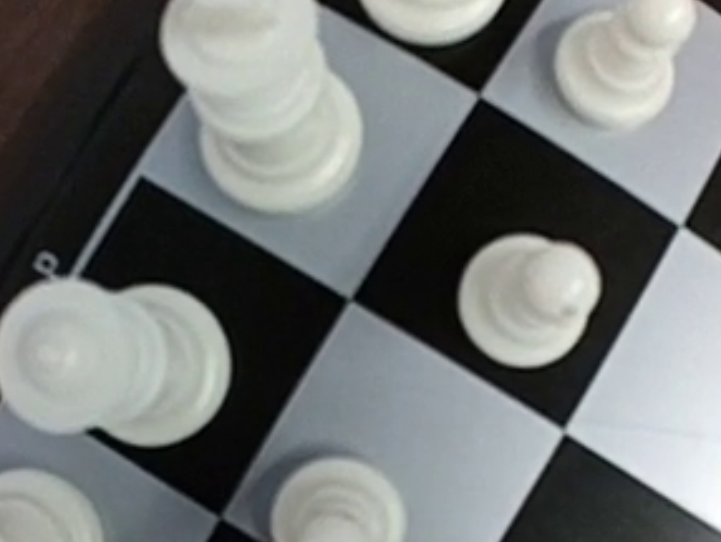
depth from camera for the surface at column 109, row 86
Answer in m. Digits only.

0.108

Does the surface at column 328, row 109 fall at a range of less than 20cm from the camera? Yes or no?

Yes

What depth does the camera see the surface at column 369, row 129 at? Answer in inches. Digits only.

4.3

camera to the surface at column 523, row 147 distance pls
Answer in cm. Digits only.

10.8

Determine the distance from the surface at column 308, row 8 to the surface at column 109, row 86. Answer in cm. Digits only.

4.7

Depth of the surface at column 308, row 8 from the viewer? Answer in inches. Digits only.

2.8

